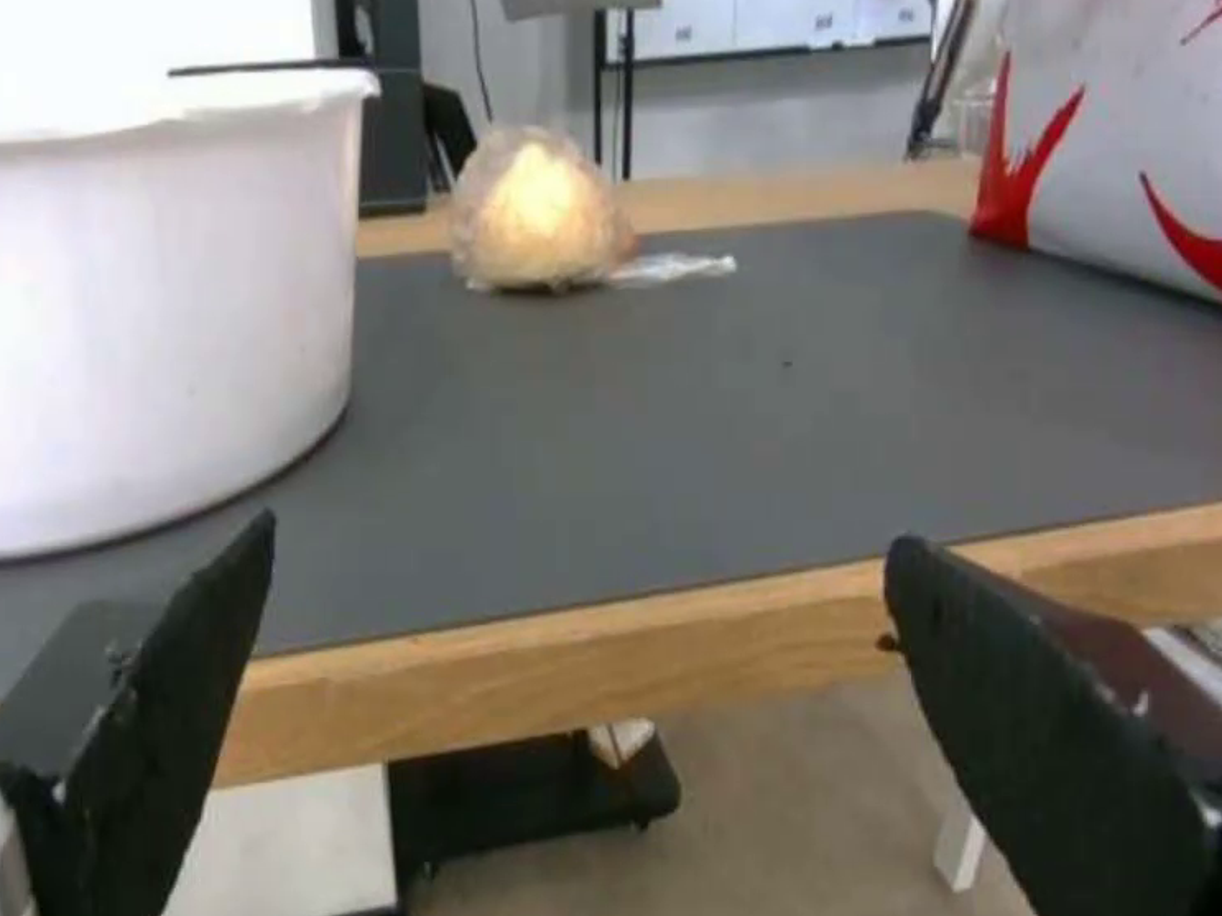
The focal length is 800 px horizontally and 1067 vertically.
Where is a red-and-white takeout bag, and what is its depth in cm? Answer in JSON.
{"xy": [1175, 132], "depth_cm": 35.9}
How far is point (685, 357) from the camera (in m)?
0.371
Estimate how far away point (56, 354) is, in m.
0.221
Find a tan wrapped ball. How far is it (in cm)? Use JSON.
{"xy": [536, 216], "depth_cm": 43.4}
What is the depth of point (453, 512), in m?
0.267
